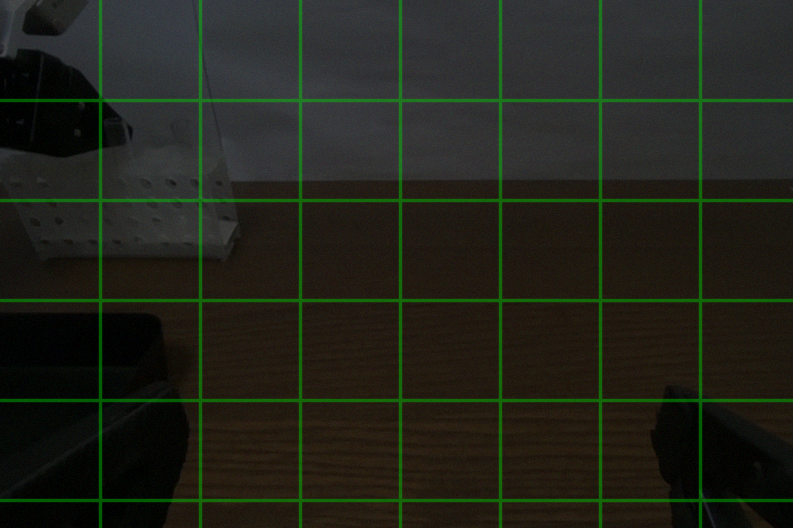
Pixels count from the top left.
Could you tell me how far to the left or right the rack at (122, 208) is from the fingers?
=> 11.2 inches to the left
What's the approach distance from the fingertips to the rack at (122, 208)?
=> 11.7 inches
